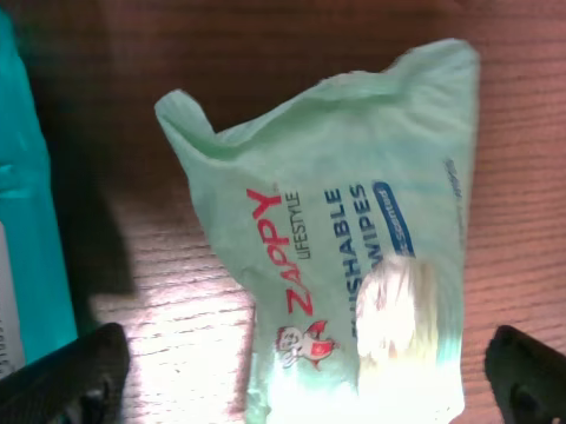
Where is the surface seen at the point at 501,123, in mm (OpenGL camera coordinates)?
(70, 28, -117)

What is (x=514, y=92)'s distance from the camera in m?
0.116

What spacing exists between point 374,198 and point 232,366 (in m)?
0.073

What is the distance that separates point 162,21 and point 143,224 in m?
0.052

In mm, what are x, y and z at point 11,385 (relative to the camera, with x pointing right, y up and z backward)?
(-45, -29, -66)

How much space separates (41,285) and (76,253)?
21 millimetres

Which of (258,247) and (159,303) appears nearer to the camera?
(258,247)

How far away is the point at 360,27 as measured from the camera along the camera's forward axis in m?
0.103

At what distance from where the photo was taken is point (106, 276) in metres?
0.107

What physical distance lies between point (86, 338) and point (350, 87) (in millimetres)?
79

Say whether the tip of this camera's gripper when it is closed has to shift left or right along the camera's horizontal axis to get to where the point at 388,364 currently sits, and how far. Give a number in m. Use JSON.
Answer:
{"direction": "right", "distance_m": 0.021}

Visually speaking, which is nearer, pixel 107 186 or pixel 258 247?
pixel 258 247

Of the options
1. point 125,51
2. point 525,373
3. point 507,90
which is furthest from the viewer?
point 507,90

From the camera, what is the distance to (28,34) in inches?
3.56

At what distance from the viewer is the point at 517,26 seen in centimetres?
11.1

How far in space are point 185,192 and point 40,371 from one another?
0.052 meters

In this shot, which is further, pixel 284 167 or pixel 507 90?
pixel 507 90

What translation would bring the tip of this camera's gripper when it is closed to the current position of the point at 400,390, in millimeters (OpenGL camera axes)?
(25, -12, -1)

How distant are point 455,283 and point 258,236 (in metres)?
0.052

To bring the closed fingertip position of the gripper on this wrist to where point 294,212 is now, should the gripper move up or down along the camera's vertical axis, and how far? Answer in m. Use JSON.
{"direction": "up", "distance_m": 0.034}

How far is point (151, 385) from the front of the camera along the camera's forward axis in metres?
0.118

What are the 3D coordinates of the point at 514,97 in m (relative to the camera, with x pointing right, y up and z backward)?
(0.073, 0.036, -0.116)

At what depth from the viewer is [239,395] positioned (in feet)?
0.408

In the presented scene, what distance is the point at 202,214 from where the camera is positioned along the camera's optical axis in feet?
0.265

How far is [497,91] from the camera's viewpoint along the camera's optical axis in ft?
0.375

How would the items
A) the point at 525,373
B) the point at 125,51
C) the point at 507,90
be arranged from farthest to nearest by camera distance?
the point at 507,90 > the point at 125,51 > the point at 525,373

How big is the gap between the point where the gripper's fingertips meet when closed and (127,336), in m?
0.053
